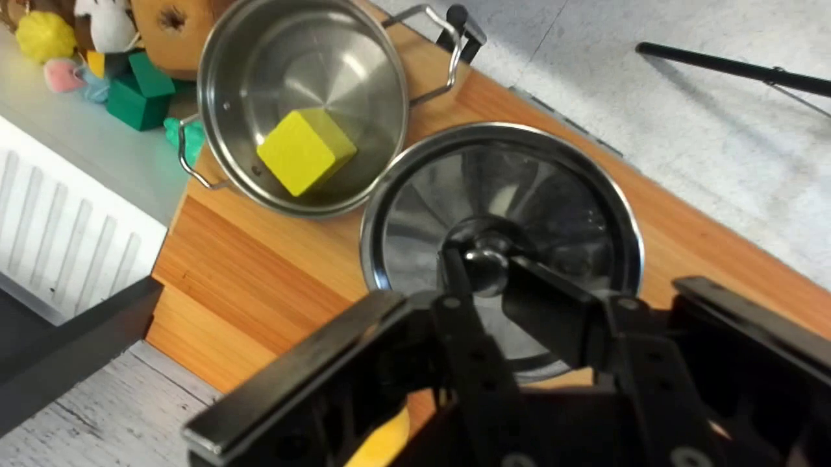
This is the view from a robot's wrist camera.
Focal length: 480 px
the yellow block at x=307, y=148 ↔ the shiny steel lid at x=491, y=177 distance ... 9.2 cm
estimated width of the yellow block at x=307, y=148 ... 3.9 cm
the shiny steel lid z distance from camera ... 17.3 cm
the yellow block at x=307, y=148 observed depth ... 21.8 cm
